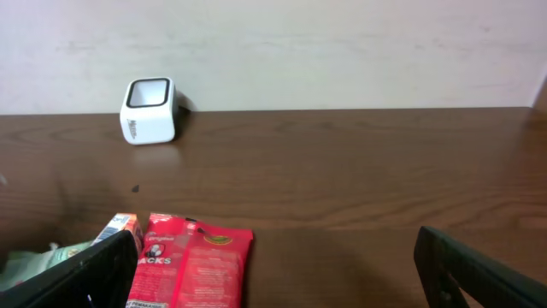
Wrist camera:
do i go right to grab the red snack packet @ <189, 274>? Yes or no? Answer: No
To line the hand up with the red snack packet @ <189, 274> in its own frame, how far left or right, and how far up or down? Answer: Left: 6.9 cm; down: 11.8 cm.
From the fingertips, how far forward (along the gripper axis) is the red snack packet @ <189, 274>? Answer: About 9.6 cm.
